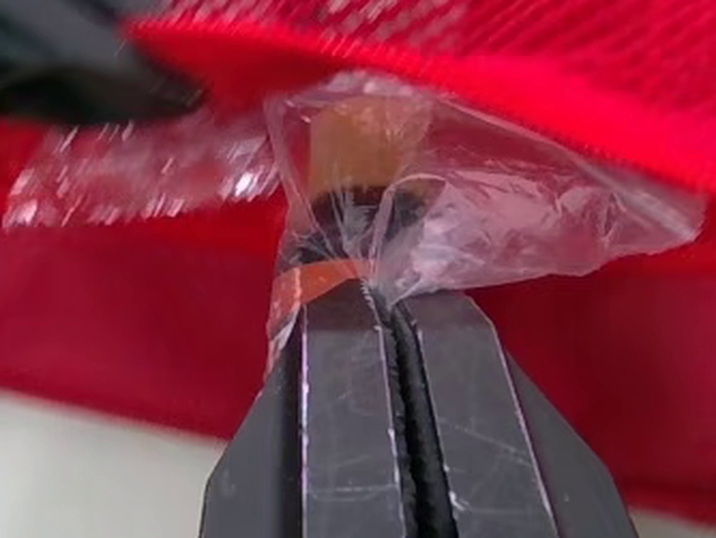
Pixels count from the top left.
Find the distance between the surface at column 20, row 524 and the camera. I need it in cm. Maybe 13.9 centimeters.
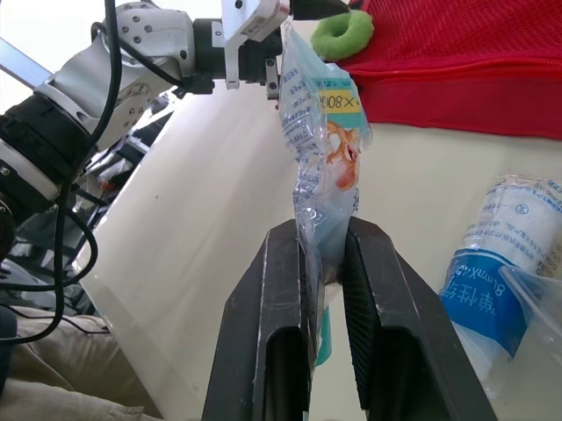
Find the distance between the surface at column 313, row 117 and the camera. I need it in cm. Maybe 8.6 centimeters.
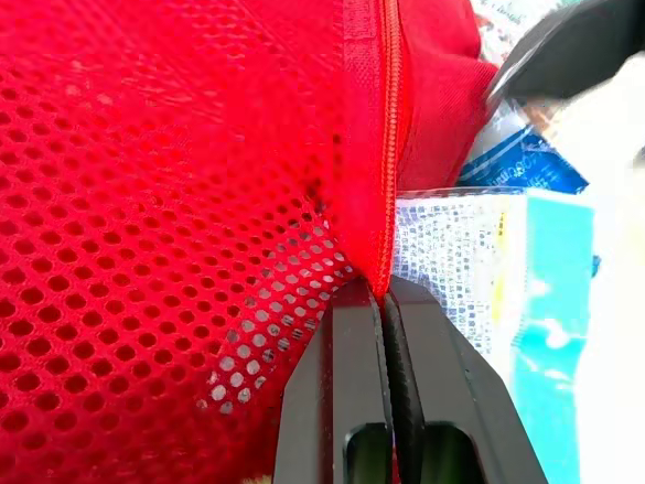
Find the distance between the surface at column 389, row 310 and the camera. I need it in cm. Maybe 8.0 centimeters.
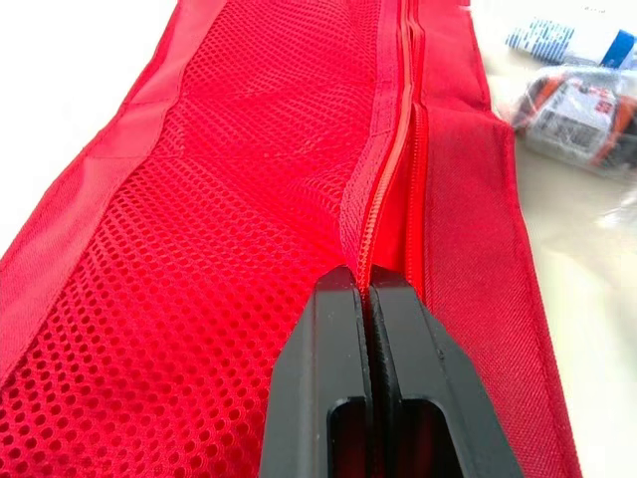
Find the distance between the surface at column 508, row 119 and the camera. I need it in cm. Maybe 16.8 centimeters.
